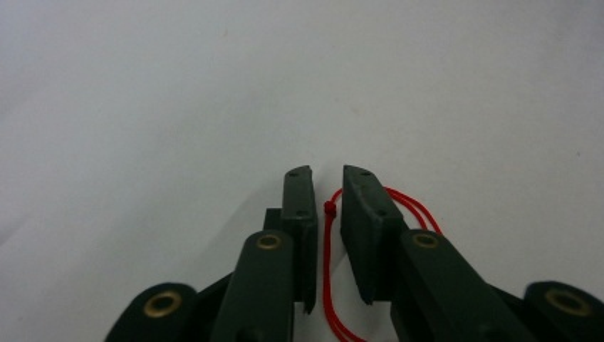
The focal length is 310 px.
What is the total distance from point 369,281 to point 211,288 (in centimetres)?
3.6

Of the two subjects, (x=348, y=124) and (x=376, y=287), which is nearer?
(x=376, y=287)

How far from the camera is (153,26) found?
16.0cm

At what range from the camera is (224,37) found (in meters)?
0.156

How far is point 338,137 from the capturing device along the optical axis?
0.130 m

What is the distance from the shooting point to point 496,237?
0.366 ft

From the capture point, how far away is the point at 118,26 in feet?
0.523

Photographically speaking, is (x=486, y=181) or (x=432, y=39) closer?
(x=486, y=181)

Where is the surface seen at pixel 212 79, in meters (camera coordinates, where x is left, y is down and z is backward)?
(0.042, -0.043, -0.144)

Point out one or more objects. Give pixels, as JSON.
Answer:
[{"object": "red string", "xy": [328, 235]}]

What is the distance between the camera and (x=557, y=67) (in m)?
0.150

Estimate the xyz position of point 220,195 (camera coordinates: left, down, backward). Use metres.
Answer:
(0.031, 0.009, -0.118)

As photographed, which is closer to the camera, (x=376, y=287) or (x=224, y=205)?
(x=376, y=287)

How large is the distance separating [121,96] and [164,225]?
0.068m

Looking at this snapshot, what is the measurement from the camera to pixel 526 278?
0.105m

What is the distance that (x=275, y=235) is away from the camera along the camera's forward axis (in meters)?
0.067

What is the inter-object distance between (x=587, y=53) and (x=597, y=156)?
6.3 cm
